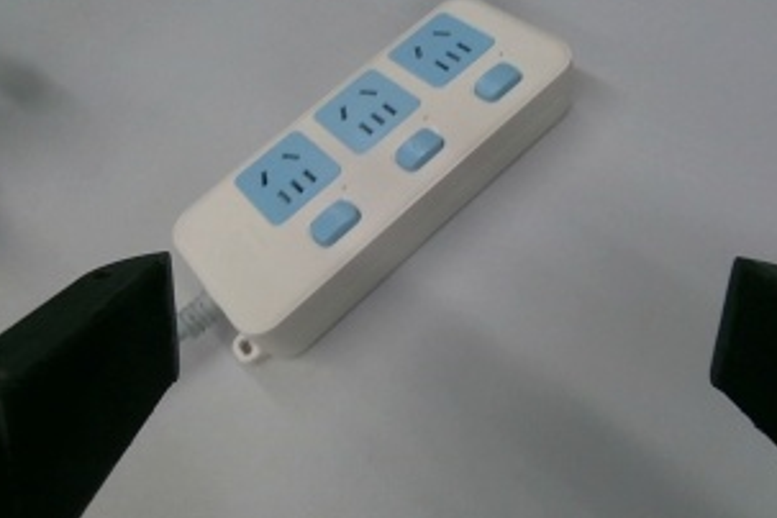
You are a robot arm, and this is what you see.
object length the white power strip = 16 centimeters
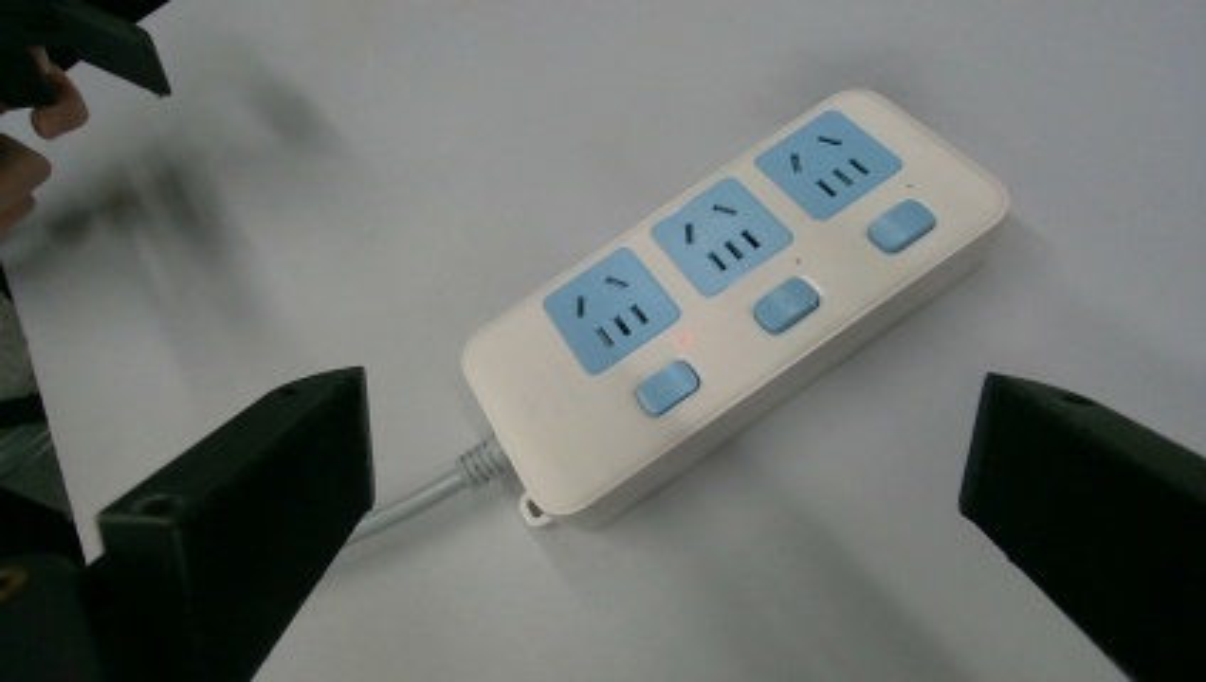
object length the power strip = 16 centimeters
